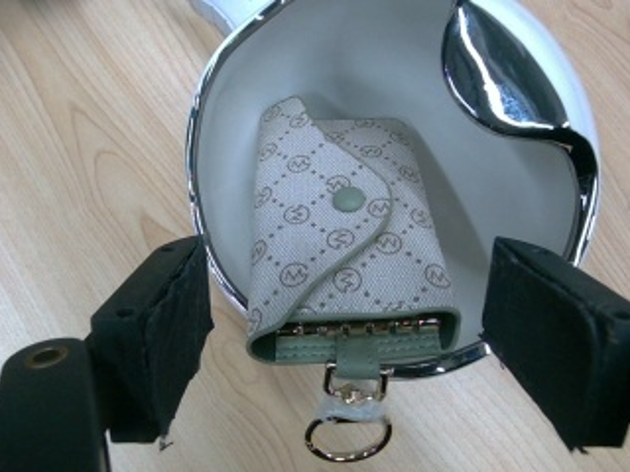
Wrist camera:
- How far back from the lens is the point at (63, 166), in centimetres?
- I'd say 21.8 cm.
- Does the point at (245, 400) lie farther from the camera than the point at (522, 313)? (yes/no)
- yes
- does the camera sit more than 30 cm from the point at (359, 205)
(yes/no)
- no
